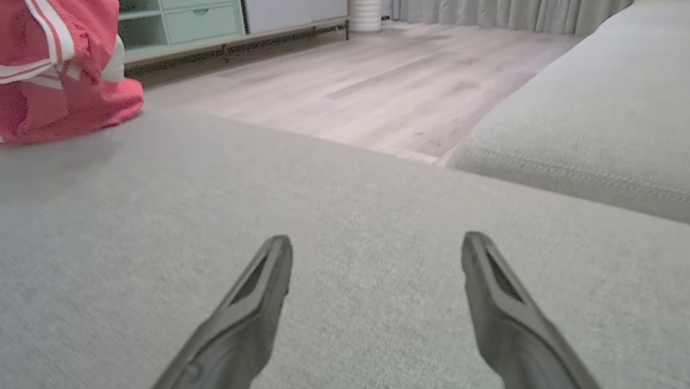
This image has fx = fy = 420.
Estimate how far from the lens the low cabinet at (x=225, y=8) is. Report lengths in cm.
I'd say 224.9 cm.
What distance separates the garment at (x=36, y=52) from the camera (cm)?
It's roughly 36.1 cm from the lens.
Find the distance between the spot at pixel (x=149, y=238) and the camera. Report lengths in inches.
I'd say 10.3 in.
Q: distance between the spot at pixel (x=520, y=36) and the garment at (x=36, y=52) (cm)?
Looks like 330.1 cm.
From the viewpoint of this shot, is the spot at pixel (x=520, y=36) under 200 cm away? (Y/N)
N
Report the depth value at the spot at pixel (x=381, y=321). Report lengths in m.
Roughly 0.188 m.
